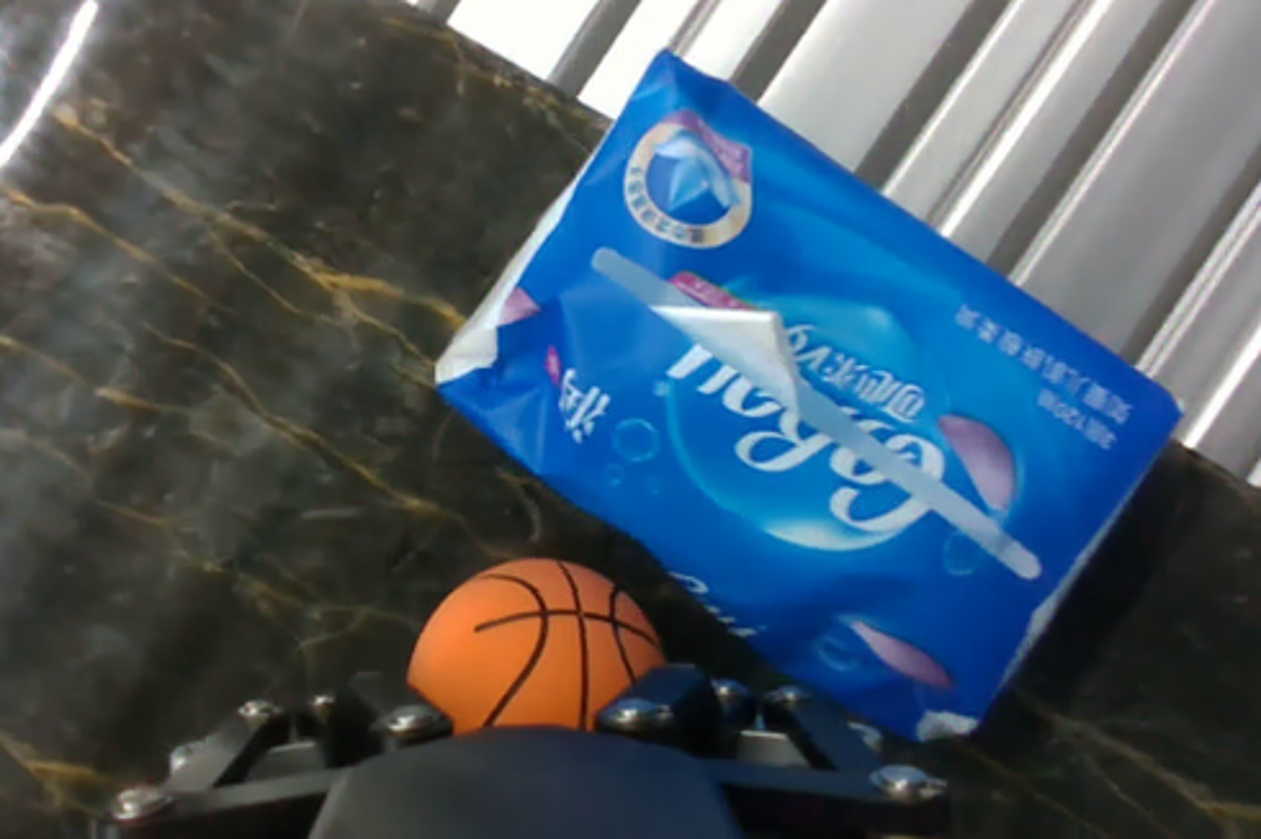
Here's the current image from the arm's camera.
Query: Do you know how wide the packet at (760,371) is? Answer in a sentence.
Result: From the image, the width of the packet at (760,371) is estimated at 9.5 cm.
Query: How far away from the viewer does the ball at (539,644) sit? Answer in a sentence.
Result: The range from the camera to the ball at (539,644) is 24.4 cm.
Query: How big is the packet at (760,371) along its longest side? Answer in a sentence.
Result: At its longest, the packet at (760,371) measures roughly 13.7 cm.
